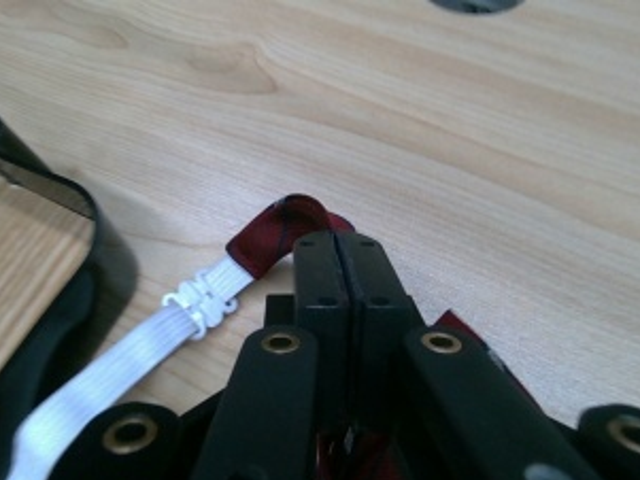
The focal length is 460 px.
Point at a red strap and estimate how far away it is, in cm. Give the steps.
Pixel: (296, 217)
Endpoints: (233, 257), (325, 210)
Size in the image = √((325 − 233)² + (257 − 210)²) = 103 px
Actual size ≈ 2.8 cm
Distance from the camera = focal length × actual size / size in the image = 460 × 2.8 / 103 = 12.5 cm
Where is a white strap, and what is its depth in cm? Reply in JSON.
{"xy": [196, 306], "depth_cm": 13.3}
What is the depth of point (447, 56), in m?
0.173
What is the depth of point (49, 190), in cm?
13.3
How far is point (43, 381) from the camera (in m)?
0.112
